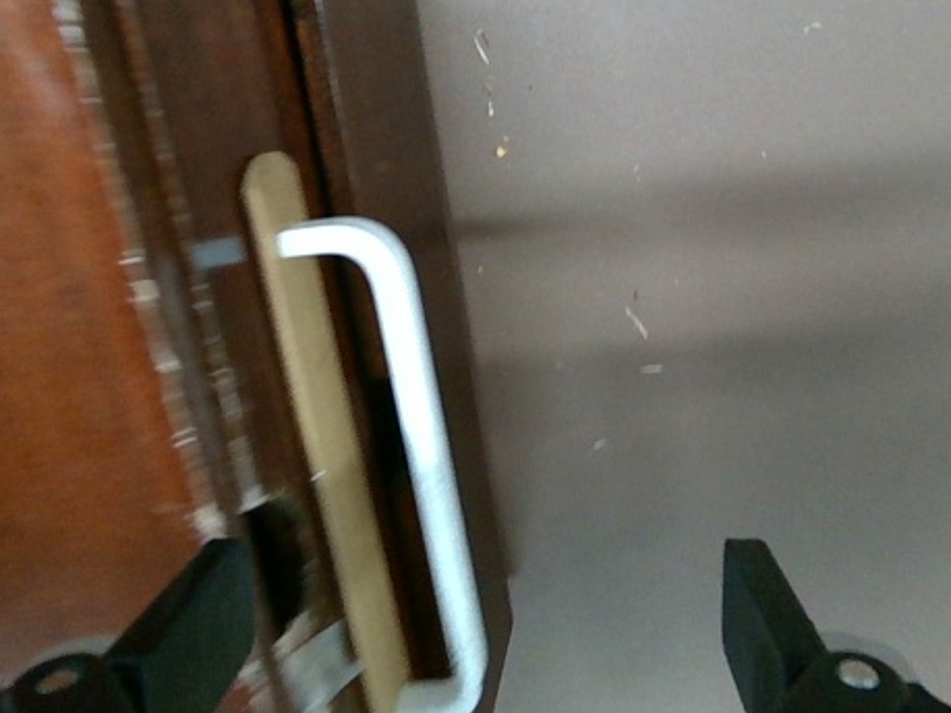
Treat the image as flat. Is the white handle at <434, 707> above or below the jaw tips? Below.
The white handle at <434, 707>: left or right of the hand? Left.
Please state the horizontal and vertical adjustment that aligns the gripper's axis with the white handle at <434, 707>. Left 22 mm and down 84 mm.
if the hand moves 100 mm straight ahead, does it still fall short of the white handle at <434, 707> No.
